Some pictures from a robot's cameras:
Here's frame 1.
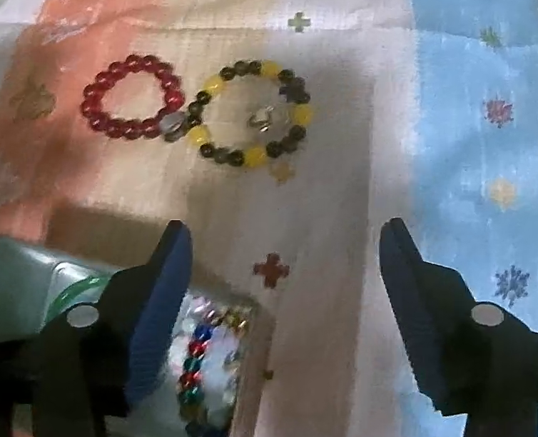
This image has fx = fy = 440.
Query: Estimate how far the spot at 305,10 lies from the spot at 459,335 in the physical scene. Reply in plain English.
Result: Roughly 10.8 inches in a straight line.
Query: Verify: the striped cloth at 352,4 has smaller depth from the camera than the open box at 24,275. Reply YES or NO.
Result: NO
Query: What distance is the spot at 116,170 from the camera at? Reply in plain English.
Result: Depth: 10.5 inches.
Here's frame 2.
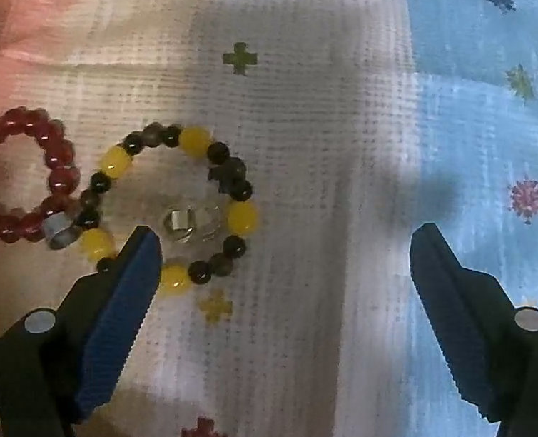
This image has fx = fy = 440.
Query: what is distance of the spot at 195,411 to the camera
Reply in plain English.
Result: I'd estimate 6.7 inches.
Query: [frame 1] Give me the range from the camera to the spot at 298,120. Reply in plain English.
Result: The camera is 10.5 inches from the spot at 298,120.
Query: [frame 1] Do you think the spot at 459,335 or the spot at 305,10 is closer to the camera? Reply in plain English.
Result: The spot at 459,335.
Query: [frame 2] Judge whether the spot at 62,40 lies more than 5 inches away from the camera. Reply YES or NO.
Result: YES
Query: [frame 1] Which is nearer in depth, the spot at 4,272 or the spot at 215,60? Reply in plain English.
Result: Looks like the spot at 4,272.
